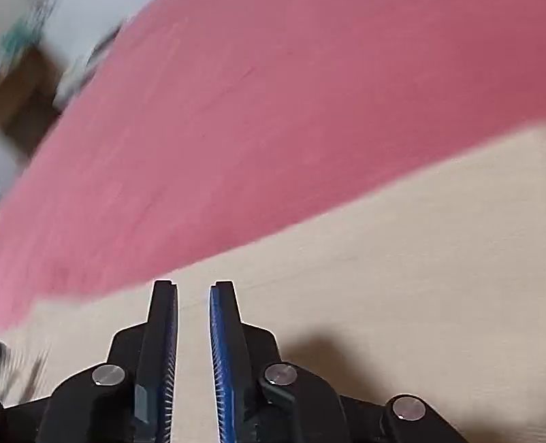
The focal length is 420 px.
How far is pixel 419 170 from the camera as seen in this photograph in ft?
0.885

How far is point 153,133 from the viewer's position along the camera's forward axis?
1.985 feet

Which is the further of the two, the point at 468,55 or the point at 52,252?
the point at 52,252

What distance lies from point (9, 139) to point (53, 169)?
125.7 cm

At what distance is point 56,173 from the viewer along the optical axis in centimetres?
81.9

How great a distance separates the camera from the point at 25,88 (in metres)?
1.898

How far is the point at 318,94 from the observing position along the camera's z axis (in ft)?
1.314

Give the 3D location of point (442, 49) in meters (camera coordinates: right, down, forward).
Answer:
(0.156, -0.145, 0.329)

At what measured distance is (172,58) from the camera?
803 millimetres

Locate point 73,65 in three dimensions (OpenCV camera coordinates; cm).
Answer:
(-100.7, -80.2, 187.5)

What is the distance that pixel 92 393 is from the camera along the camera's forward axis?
6.9cm

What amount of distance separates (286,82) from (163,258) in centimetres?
23.4

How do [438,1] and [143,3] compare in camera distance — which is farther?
[143,3]

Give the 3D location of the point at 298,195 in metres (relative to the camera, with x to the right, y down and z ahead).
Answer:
(0.020, -0.020, 0.327)

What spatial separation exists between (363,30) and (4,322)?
0.618 m

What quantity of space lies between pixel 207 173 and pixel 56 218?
1.198 ft

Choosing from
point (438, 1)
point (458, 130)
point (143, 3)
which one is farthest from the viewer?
point (143, 3)

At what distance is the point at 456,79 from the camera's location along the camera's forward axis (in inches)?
11.78

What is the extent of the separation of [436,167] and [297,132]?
0.157m

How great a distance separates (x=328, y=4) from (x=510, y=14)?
0.289 meters

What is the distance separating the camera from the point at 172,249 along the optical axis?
37.9cm

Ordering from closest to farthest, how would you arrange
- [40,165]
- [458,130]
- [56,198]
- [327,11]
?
[458,130]
[327,11]
[56,198]
[40,165]
